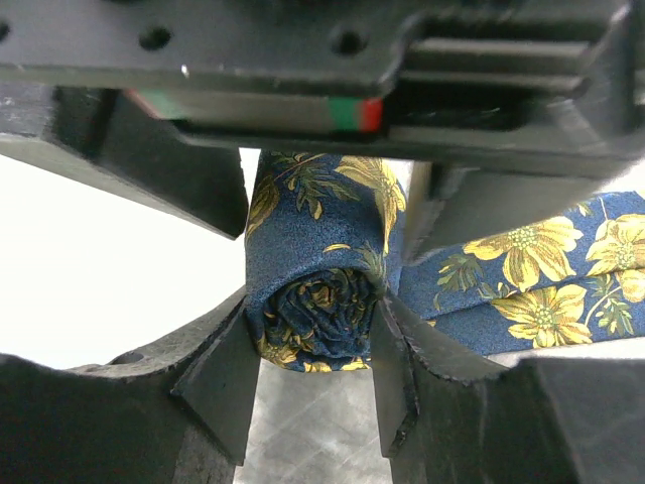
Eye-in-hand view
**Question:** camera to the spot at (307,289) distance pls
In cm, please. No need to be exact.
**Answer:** The spot at (307,289) lies at roughly 11 cm from the camera.

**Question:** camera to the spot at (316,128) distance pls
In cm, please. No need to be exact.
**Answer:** The spot at (316,128) lies at roughly 5 cm from the camera.

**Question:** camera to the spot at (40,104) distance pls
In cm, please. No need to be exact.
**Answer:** The spot at (40,104) lies at roughly 6 cm from the camera.

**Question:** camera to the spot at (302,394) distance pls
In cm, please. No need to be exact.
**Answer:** The spot at (302,394) lies at roughly 16 cm from the camera.

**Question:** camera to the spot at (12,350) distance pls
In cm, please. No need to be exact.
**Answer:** The spot at (12,350) lies at roughly 16 cm from the camera.

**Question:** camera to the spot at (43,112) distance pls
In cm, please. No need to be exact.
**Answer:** The spot at (43,112) lies at roughly 6 cm from the camera.

